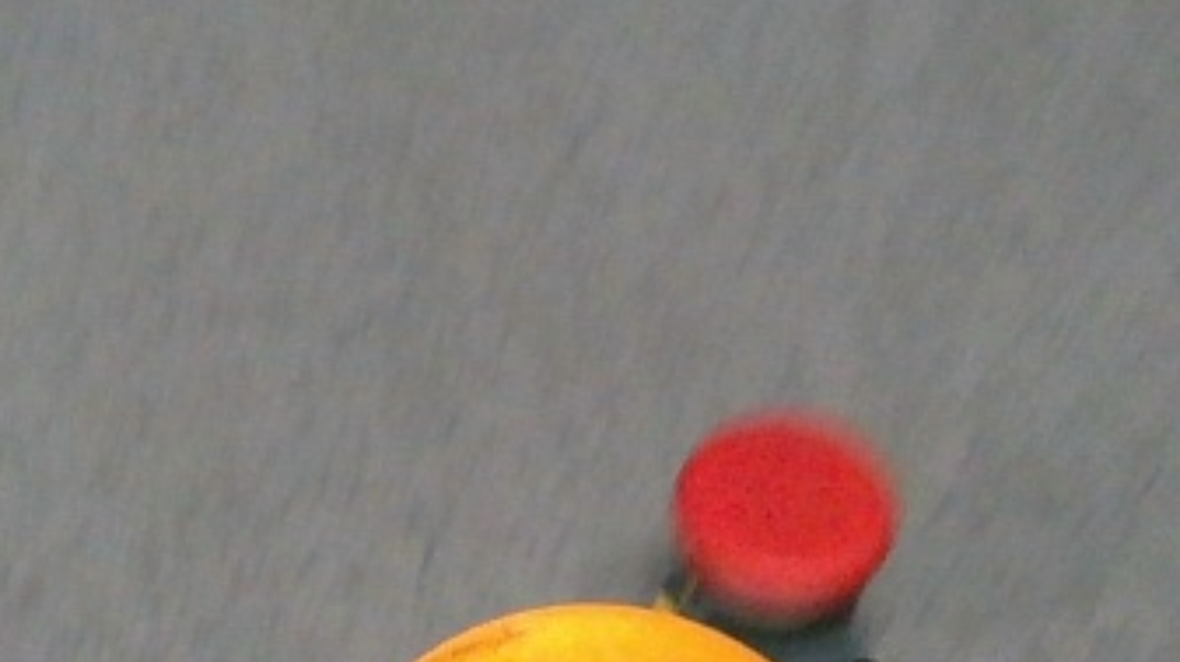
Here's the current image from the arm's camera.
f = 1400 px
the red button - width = 37 millimeters.
